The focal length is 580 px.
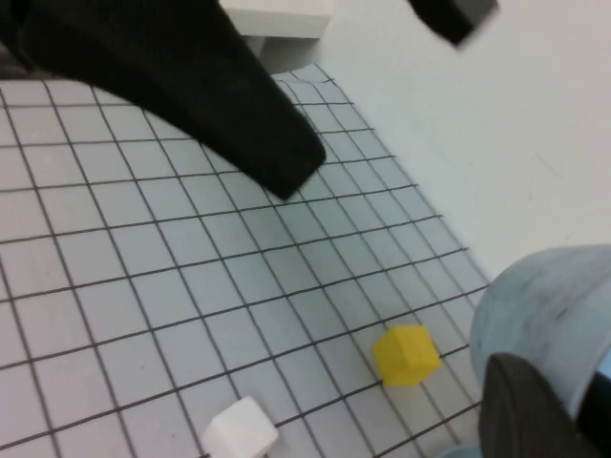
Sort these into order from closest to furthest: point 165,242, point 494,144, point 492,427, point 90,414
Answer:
point 492,427, point 90,414, point 165,242, point 494,144

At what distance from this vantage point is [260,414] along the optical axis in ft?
1.271

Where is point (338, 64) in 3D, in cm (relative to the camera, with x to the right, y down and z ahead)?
(5.2, -22.6, 75.6)

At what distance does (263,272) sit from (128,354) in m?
0.146

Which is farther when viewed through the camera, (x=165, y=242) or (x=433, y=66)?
(x=433, y=66)

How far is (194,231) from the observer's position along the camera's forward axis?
19.95 inches

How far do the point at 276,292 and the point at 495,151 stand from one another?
279mm

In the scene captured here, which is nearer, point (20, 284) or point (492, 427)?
point (492, 427)

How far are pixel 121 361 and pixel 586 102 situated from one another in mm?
446

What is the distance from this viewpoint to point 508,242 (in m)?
0.607

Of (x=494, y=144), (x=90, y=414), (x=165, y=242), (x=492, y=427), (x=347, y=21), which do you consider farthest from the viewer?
(x=347, y=21)

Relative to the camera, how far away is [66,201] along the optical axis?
47.1 centimetres

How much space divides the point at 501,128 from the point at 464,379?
0.254 meters

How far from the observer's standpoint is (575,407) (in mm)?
95

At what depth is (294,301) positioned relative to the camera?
1.649 feet

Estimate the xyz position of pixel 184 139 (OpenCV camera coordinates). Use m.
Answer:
(-0.113, -0.097, 0.577)

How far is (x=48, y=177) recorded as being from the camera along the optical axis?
480 mm

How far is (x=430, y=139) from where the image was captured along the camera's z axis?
2.173 ft

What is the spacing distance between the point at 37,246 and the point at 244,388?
0.187 metres

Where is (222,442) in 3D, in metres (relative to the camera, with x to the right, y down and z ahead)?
(-0.048, 0.130, 0.366)

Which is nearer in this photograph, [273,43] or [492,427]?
[492,427]

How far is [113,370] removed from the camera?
1.288ft

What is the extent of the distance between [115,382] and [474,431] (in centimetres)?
29.7
